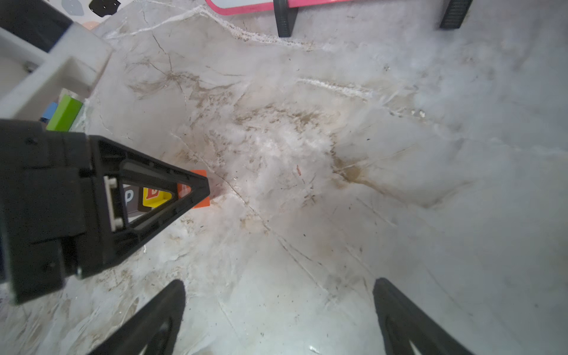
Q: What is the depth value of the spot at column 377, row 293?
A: 3.6 in, roughly.
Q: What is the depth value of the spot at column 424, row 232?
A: 5.1 in, roughly.
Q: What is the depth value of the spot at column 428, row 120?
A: 5.6 in, roughly.
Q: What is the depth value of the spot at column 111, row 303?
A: 8.1 in, roughly.
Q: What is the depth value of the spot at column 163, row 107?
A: 9.9 in, roughly.
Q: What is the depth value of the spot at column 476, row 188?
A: 4.9 in, roughly.
